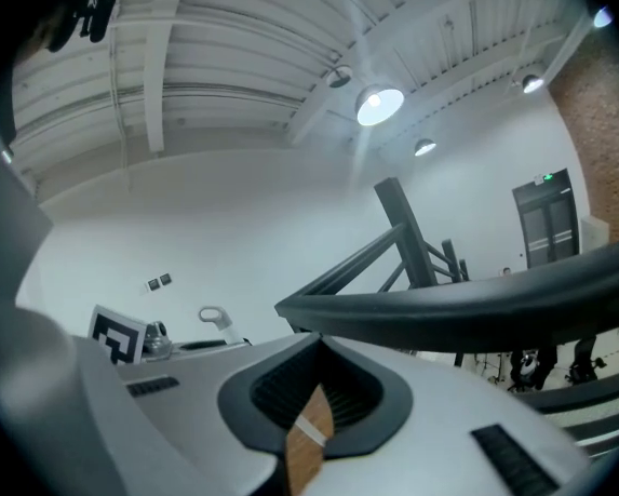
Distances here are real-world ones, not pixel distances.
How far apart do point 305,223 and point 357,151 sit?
8.445 ft

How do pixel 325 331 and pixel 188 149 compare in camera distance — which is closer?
pixel 325 331

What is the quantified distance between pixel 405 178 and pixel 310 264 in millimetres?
4229

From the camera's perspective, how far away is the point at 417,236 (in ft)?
3.45

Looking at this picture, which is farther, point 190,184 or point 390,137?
point 390,137

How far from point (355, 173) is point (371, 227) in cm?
124.7

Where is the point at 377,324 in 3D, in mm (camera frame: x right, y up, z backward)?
(93, -107, -202)

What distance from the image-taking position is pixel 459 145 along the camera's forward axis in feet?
9.49

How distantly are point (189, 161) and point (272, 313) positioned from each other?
1.97m

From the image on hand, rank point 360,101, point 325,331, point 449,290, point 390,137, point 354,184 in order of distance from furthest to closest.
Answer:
1. point 390,137
2. point 354,184
3. point 360,101
4. point 325,331
5. point 449,290

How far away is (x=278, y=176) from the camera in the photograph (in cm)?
213.1

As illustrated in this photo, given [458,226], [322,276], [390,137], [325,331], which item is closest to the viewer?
[325,331]

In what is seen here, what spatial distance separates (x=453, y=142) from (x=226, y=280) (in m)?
5.85

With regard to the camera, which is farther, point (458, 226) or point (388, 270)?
point (458, 226)

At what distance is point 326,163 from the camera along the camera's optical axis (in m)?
2.78

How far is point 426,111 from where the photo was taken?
2.92 m

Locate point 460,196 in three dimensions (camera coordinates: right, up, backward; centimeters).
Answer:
(410.5, 144.1, -329.5)

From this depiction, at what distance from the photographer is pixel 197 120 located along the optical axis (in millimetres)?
1462

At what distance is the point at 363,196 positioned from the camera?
3.25 m

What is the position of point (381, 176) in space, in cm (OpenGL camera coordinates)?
(197.6, 198.6, -403.2)

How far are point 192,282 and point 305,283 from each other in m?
1.27

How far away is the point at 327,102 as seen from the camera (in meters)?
1.71

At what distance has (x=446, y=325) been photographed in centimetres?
13.0
